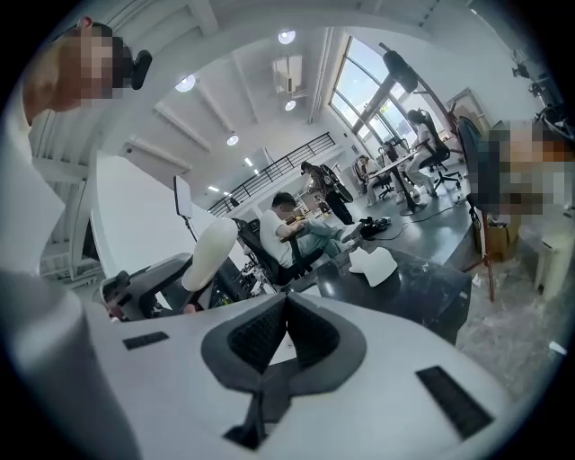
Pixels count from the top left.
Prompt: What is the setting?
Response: It is a spacious indoor office or workshop with a high white ceiling and large windows.

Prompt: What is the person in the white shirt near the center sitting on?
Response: The person is sitting on a black chair.

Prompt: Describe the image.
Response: A fisheye view over a dark gripper shows a bright, high-ceilinged workspace with several people, some sitting in chairs and one standing, along with desks and equipment.

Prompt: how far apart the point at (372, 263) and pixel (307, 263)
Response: roughly 0.969 m

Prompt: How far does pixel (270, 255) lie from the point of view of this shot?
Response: roughly 1.311 m

